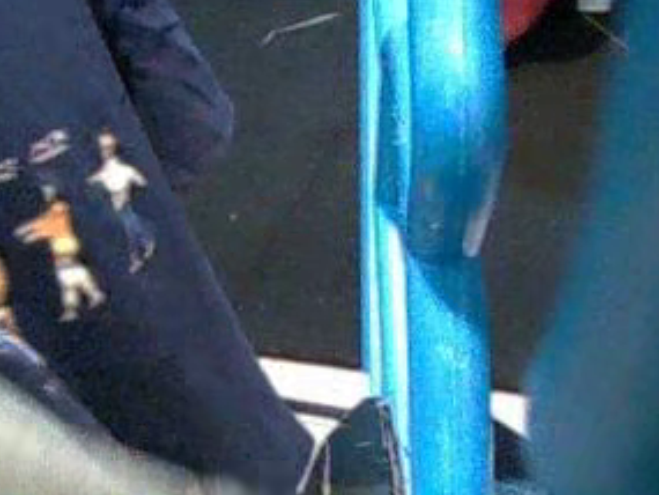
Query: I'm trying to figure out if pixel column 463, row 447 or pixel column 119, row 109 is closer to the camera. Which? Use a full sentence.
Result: Of pixel column 463, row 447 and pixel column 119, row 109, the one in front from the camera's view is pixel column 463, row 447.
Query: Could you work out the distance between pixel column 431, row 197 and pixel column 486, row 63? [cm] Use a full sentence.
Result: The segment joining pixel column 431, row 197 and pixel column 486, row 63 has a length of 1.0 cm.
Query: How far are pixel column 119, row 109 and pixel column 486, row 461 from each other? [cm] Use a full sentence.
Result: The vector from pixel column 119, row 109 to pixel column 486, row 461 has a length of 50.5 cm.
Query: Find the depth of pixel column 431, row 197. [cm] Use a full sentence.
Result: The distance from the camera to pixel column 431, row 197 comes out to 6.8 cm.
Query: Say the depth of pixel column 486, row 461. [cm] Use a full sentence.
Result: Pixel column 486, row 461 has a depth from the camera of 7.0 cm.
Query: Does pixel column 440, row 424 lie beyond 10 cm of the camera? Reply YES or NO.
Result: NO
